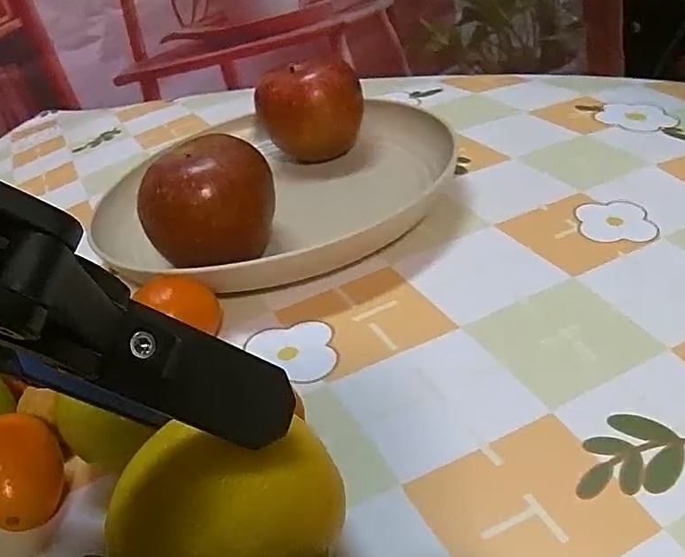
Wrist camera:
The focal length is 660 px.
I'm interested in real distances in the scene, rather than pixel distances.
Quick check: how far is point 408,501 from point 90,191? 354 mm
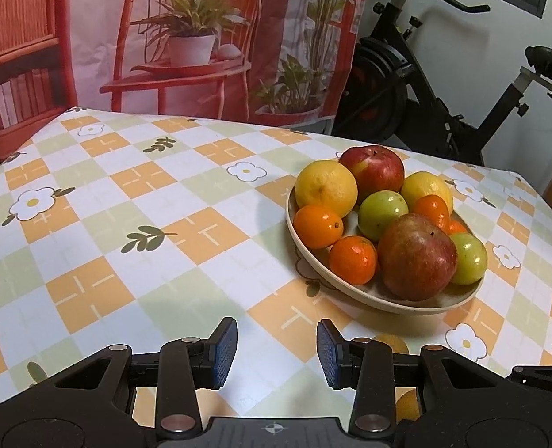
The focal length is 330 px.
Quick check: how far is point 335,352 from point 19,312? 223 mm
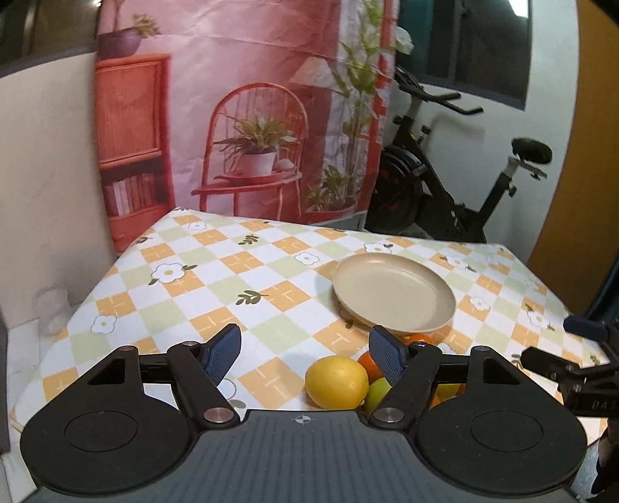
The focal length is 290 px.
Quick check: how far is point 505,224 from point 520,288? 1065 mm
